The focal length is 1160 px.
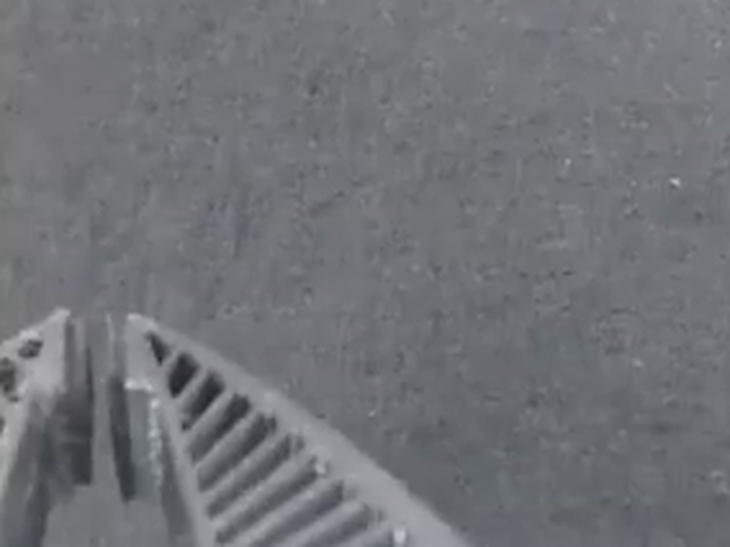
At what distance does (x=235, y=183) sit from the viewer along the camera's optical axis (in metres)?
0.223

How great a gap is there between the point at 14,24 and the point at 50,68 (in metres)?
0.014

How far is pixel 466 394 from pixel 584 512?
0.027m

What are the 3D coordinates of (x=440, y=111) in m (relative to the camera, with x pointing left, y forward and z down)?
(-0.015, 0.235, -0.033)

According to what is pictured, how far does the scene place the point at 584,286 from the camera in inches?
8.78

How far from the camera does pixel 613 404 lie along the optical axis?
214 mm

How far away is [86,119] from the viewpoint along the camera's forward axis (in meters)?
0.225

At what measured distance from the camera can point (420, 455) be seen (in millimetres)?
205

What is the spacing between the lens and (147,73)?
231 mm

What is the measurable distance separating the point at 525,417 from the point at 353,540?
11.0 centimetres

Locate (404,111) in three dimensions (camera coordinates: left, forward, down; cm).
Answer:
(-0.8, 23.4, -3.3)

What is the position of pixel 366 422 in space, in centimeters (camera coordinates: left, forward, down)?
(0.0, 20.6, 2.6)

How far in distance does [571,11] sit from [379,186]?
6.1cm

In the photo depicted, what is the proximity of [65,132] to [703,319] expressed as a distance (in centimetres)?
12.6

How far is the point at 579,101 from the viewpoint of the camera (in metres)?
0.241

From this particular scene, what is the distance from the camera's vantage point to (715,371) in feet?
0.718

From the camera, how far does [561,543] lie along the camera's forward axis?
20.1cm

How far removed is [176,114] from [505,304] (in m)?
0.074
